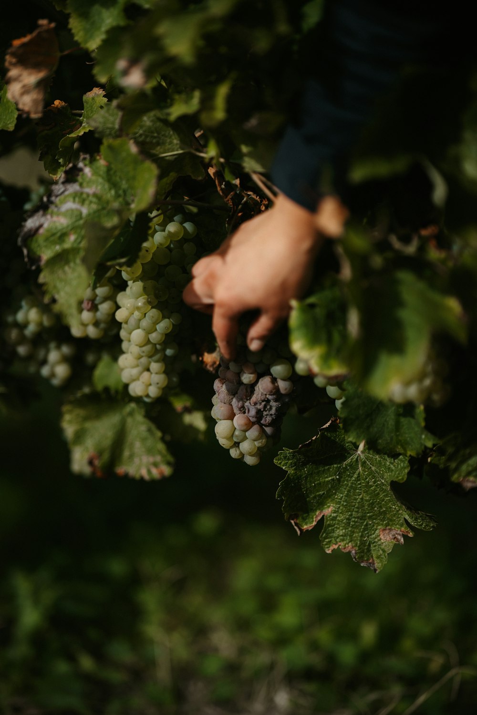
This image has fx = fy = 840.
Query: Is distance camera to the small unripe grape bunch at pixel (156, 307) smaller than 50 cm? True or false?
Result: False.
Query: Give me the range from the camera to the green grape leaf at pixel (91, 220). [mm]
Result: The camera is 584 mm from the green grape leaf at pixel (91, 220).
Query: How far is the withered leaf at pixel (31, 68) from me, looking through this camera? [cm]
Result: Close to 58.0 cm.
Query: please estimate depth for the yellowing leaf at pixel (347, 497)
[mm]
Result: It's 639 mm away.
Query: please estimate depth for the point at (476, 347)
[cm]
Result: The camera is 54.2 cm from the point at (476, 347).
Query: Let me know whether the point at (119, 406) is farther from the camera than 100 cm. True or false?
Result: False.
